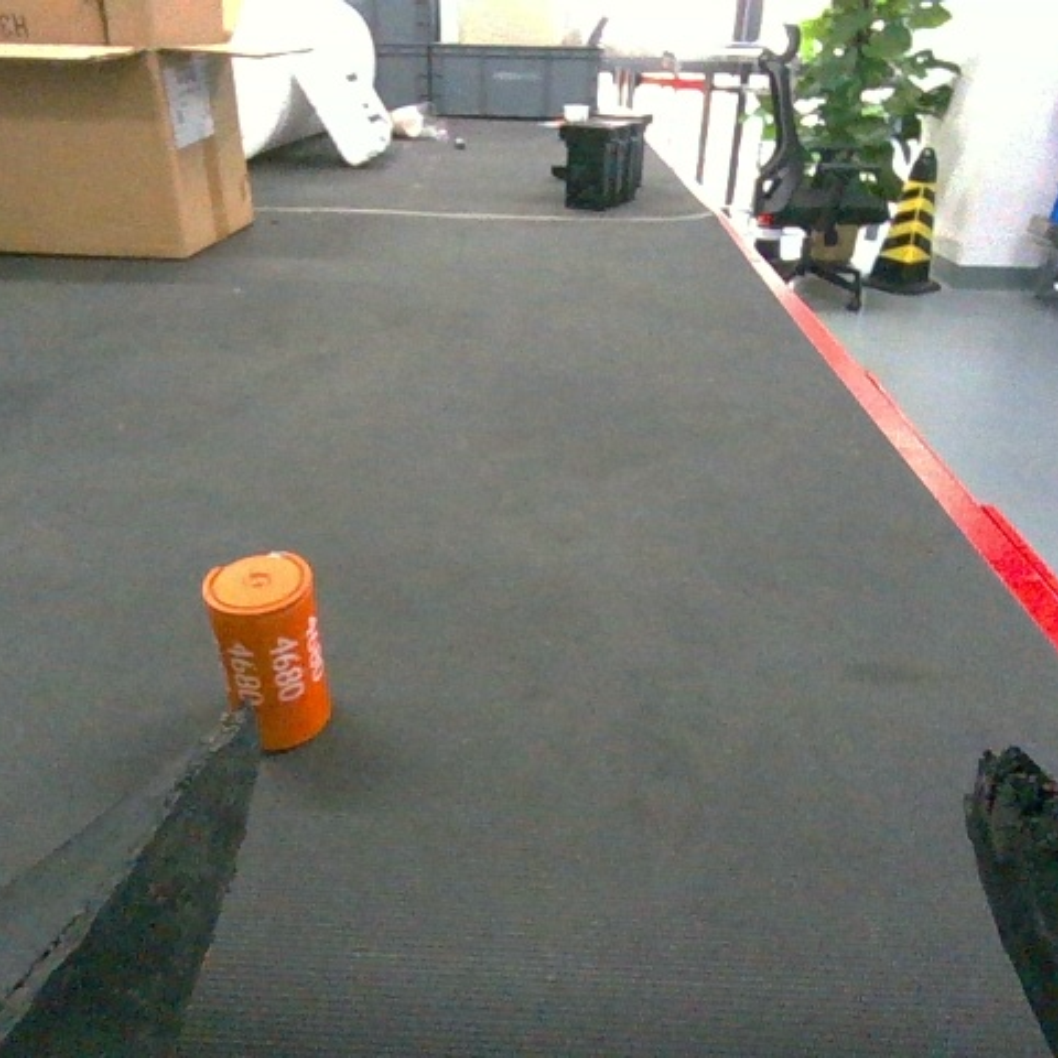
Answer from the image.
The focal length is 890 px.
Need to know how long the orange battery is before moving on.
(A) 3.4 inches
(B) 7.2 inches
A
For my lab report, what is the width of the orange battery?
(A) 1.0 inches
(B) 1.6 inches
B
